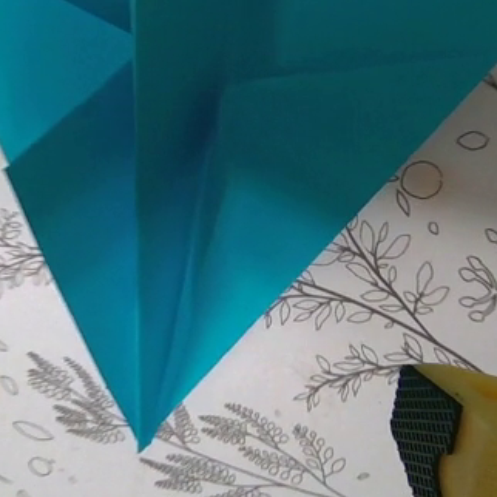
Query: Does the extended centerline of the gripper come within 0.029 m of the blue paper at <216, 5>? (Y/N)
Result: N
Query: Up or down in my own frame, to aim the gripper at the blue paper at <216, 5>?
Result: up
